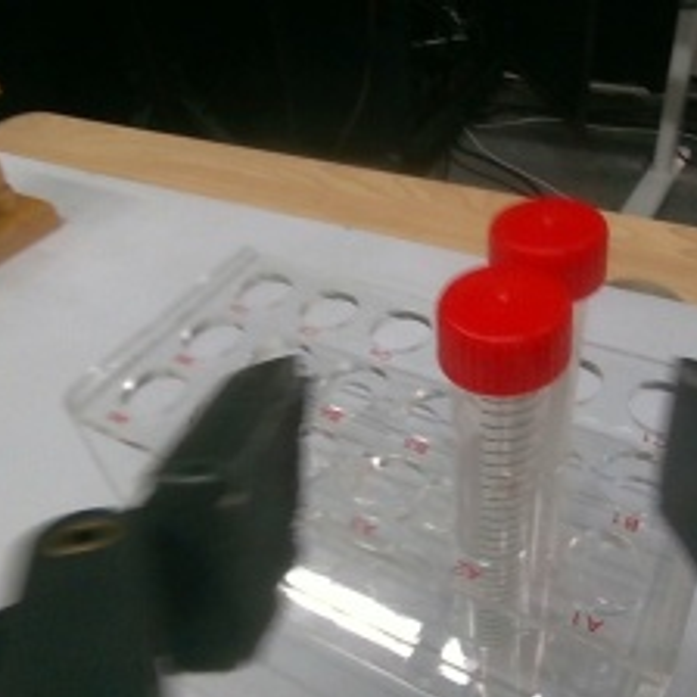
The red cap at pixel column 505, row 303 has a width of 1.9 cm.
